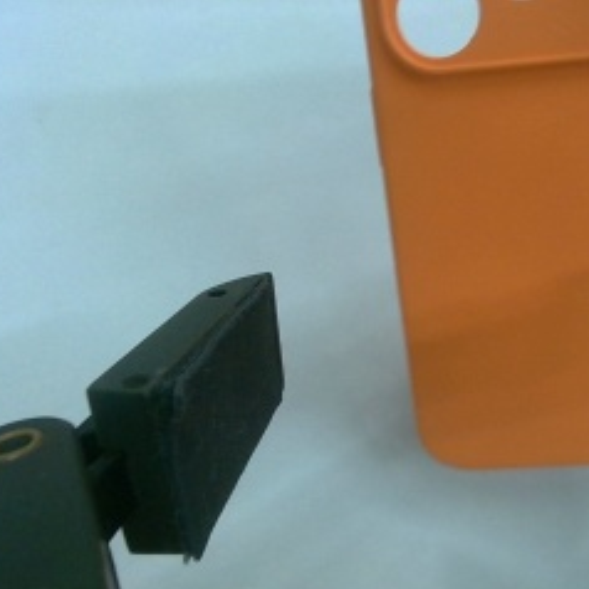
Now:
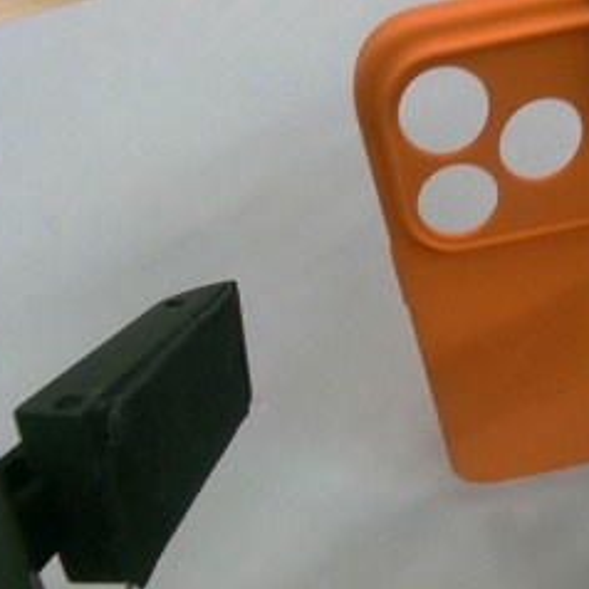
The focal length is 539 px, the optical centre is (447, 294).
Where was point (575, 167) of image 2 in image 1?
moved
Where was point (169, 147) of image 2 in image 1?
[194, 73]
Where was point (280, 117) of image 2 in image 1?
[320, 78]
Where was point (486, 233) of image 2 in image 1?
moved
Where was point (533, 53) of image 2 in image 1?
moved
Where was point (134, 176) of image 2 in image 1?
[148, 91]
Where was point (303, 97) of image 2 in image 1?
[348, 66]
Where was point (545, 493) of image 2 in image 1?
[520, 546]
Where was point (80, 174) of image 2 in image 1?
[88, 72]
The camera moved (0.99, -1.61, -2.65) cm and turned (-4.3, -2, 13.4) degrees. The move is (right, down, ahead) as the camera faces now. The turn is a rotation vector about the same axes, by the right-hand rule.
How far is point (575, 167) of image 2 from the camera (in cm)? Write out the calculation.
Same point in image 1: it moved, so can't triangulate
Depth ≈ 11.1 cm
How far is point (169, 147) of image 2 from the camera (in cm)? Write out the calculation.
Same point in image 1: (194, 73)
Lens distortion: small
Corrected for the turn = (194, 73) rotated by (4.3, 2, -13.4) degrees = (160, 93)
Disparity in y = 93 - 147 = -54 px
Pixels from centre = 93 - 294 = -201 px
Depth = (focal length · move down - pixels from centre · move ahead) / disparity = (539 · (-1.61) - (-201) · (-2.65)) / (-54) = (-867.79 - 532.65) / (-54) = -1400.44 / (-54) = 25.9 cm
